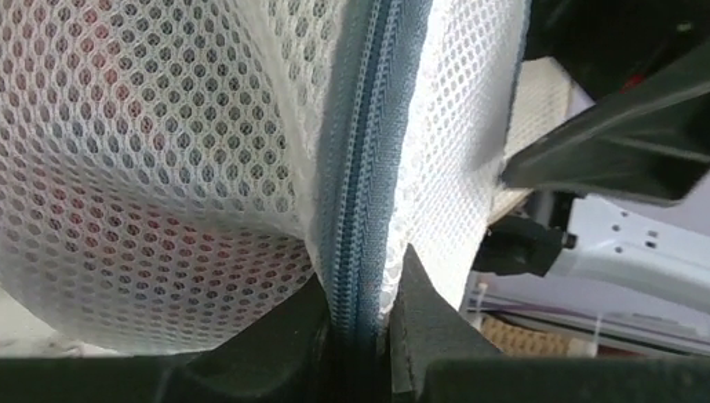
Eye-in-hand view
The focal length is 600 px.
Tell me which of point (531,325) and point (93,155) sits nearer to the lens.
point (93,155)
Give me the depth of point (532,228). [mm]
471
Is point (371,272) set back farther from the camera than point (634,164)?
No.
How far is point (534,326) from me, looking through this camera, in mm?
847
Estimate how far from the lens point (629,215) is. [mm]
478
